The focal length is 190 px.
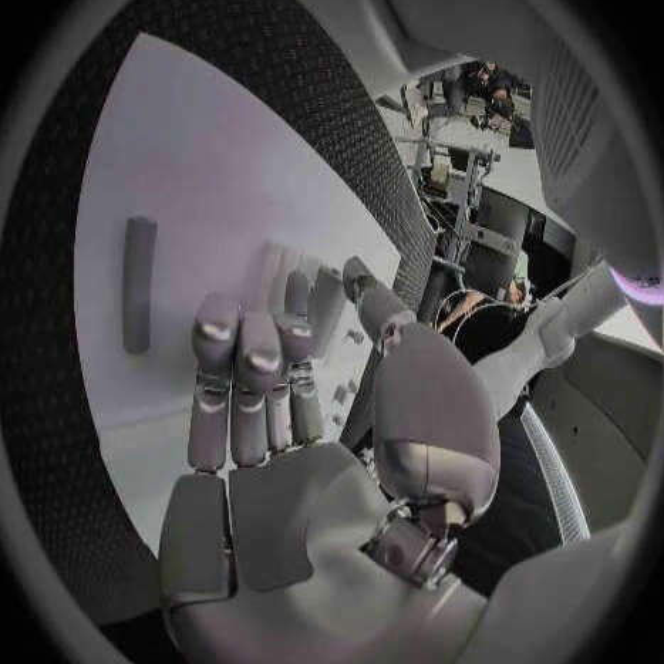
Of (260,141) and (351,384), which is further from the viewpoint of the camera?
(351,384)

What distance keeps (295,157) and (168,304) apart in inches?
4.41

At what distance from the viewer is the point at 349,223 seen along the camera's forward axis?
7.16 inches

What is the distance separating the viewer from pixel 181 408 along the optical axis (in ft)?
0.333

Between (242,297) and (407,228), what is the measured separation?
319mm

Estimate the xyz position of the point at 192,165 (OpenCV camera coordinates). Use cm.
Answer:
(-7.1, -6.9, 6.7)

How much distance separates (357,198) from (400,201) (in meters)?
0.131

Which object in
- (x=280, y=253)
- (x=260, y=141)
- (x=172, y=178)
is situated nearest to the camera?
(x=172, y=178)

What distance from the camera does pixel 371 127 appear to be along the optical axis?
0.521ft

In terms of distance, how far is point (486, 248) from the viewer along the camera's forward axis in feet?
2.882

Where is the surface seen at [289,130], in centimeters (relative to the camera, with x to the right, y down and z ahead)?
(-2.8, -10.9, 9.9)

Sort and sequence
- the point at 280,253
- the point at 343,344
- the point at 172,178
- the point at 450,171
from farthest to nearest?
the point at 450,171, the point at 343,344, the point at 280,253, the point at 172,178

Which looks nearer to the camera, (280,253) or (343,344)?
(280,253)

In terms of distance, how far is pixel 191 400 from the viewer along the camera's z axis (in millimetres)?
108

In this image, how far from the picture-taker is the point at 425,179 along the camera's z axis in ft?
3.440

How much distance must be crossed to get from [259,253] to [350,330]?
0.151 m

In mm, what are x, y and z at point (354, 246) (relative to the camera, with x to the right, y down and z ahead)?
(26, -76, 203)

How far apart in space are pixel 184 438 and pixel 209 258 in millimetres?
107

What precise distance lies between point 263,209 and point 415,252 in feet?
1.303

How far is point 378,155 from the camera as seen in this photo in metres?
0.184

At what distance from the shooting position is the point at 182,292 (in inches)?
3.38

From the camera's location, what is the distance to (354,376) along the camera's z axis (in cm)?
33.6

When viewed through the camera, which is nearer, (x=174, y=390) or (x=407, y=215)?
(x=174, y=390)
